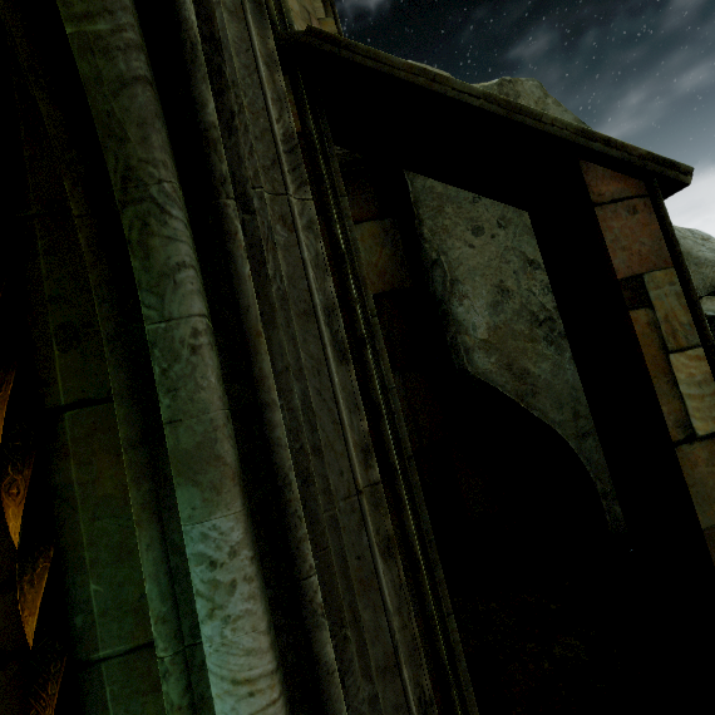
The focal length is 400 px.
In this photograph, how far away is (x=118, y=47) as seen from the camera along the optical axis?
89 cm

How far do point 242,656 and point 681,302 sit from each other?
410cm

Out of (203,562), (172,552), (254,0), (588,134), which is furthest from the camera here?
(588,134)

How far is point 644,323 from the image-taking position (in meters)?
3.38

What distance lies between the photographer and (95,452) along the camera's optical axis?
2.30 meters

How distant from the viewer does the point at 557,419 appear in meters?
5.44

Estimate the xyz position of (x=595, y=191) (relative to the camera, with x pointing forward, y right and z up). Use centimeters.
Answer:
(350, 202, 142)

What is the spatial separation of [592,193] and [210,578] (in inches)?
156

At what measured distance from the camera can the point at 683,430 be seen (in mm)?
3277

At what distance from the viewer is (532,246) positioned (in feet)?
18.4

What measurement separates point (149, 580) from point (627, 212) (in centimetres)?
420

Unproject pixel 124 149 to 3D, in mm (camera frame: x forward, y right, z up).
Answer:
(948, -562, 500)

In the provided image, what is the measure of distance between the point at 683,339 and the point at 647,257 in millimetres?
734

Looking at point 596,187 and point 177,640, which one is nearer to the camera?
point 177,640

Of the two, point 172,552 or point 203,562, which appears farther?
point 172,552

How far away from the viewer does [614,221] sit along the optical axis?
3.49 m

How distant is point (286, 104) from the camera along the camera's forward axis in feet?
6.20

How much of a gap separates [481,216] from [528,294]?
49.7 inches

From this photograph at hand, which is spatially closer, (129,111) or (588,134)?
(129,111)

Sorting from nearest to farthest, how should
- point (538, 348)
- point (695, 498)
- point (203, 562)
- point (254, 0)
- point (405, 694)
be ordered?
point (203, 562), point (405, 694), point (254, 0), point (695, 498), point (538, 348)

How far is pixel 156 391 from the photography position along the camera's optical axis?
1.06 meters

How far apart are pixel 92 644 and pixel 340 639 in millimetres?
1858

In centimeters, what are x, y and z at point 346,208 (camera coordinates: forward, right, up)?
(330, -9, 122)
